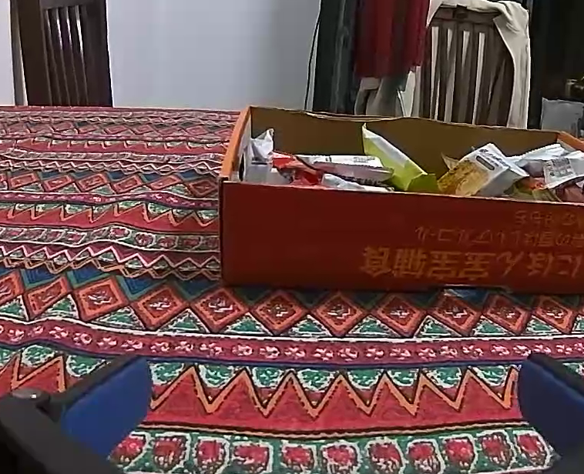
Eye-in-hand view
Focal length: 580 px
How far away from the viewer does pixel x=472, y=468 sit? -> about 224 mm
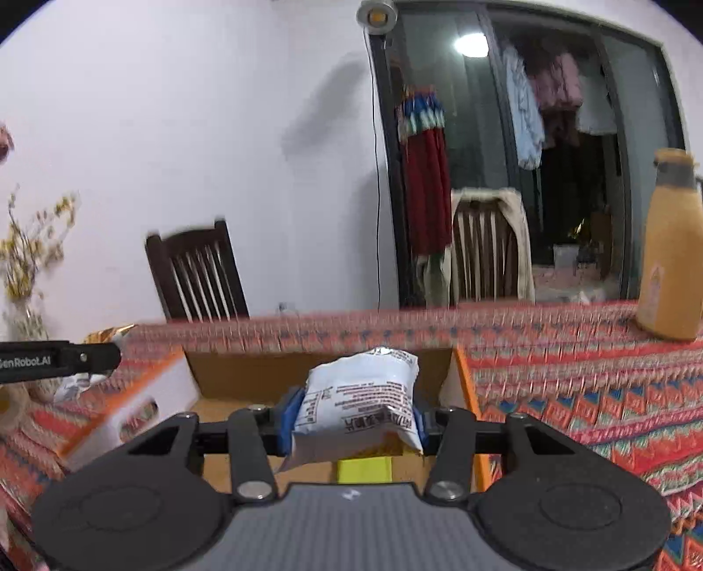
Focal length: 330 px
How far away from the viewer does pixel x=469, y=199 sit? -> about 1375 mm
